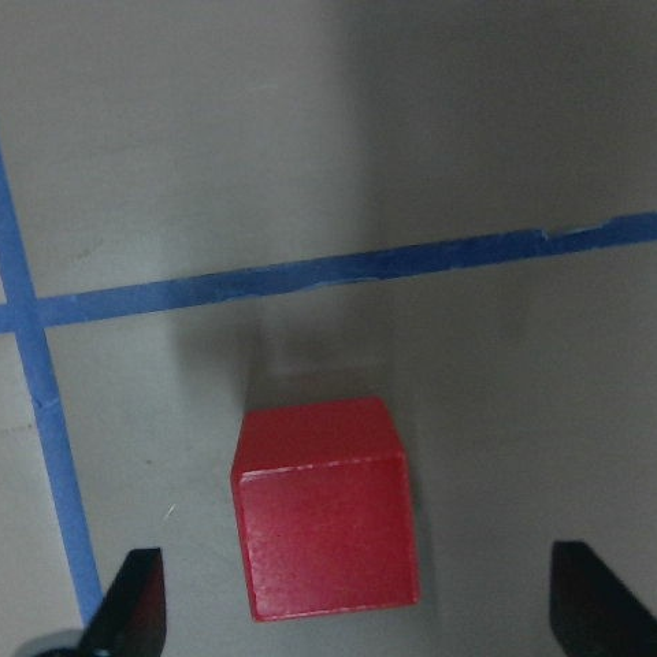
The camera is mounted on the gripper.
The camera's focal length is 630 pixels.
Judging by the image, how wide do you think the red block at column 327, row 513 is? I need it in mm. 50 mm.
